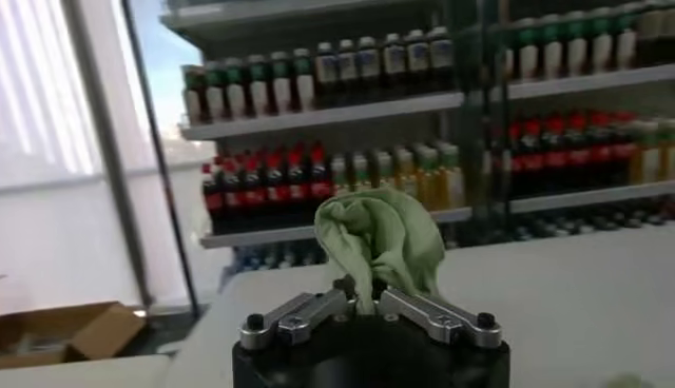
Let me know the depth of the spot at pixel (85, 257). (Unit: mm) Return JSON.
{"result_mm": 1900}

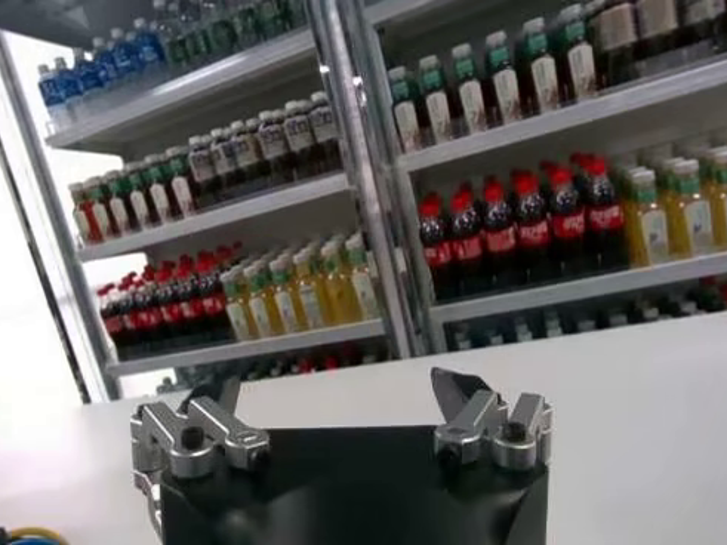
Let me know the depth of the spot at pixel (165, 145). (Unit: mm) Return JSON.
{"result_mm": 1620}

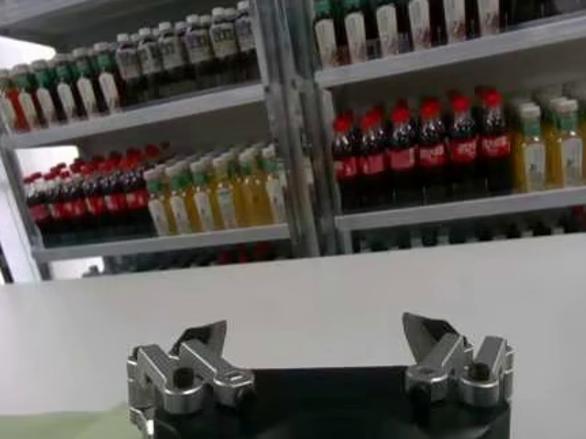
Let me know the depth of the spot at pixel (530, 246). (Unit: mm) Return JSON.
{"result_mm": 592}

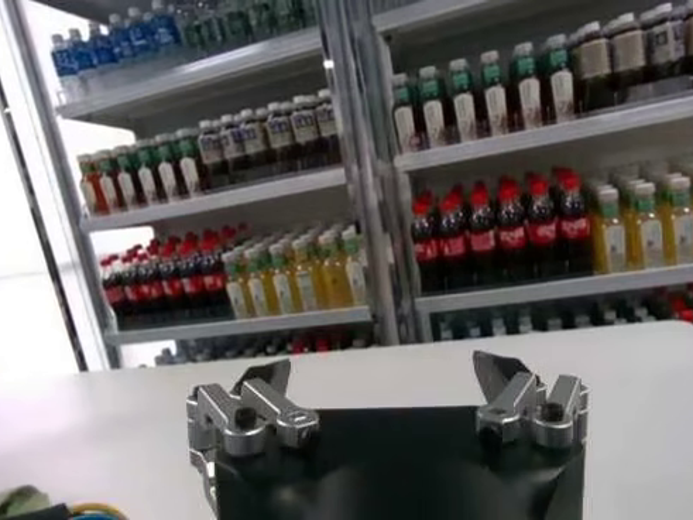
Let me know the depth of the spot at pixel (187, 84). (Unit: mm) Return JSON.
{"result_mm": 1323}

